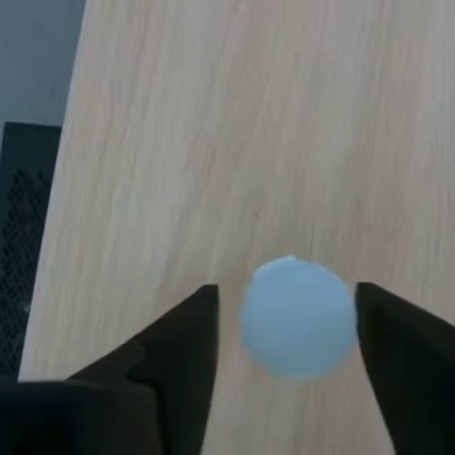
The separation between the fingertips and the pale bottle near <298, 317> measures 0.8 in.
